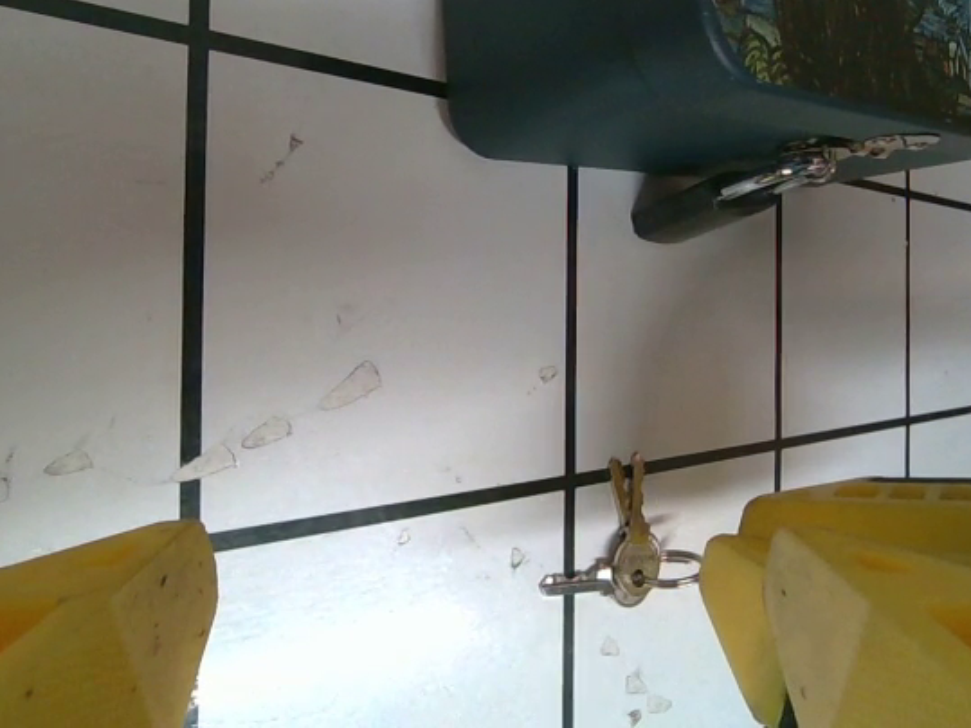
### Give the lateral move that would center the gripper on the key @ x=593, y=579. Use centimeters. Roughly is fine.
right: 3

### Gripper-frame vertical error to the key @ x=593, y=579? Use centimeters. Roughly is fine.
down: 9

